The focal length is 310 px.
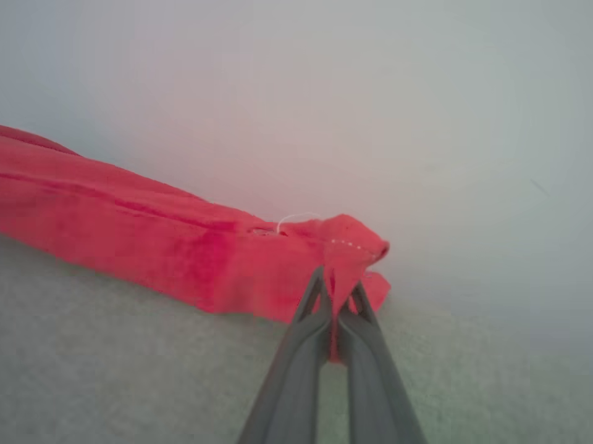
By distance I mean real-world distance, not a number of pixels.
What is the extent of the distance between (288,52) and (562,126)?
0.641ft

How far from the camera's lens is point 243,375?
14.9 cm

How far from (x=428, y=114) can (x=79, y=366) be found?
0.24m

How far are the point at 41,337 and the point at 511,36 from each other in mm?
316

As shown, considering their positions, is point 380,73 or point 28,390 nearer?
point 28,390

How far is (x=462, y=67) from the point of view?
189 mm

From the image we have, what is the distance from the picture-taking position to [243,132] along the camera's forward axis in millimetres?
285

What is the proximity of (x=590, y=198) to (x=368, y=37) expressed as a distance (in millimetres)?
197

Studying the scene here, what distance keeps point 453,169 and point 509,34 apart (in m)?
0.09

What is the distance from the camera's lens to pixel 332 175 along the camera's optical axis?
27.3 centimetres

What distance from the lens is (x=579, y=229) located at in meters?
0.21

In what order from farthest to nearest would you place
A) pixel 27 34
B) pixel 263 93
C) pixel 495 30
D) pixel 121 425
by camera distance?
pixel 27 34, pixel 263 93, pixel 495 30, pixel 121 425

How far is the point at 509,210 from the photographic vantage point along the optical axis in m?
0.22

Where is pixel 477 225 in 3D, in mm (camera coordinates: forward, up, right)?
(244, -3, 154)

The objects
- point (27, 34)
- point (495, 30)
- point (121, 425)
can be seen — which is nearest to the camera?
point (121, 425)

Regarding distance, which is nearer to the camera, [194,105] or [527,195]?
[527,195]

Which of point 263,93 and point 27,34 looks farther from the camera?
point 27,34

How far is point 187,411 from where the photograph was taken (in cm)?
13.6

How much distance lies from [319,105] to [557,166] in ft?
0.57

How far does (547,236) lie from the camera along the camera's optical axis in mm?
223

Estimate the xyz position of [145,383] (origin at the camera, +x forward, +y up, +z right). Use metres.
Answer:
(0.144, -0.073, -0.068)

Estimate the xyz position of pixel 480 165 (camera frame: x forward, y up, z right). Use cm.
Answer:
(21.0, 4.2, 13.5)

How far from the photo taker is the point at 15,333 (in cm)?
15.7
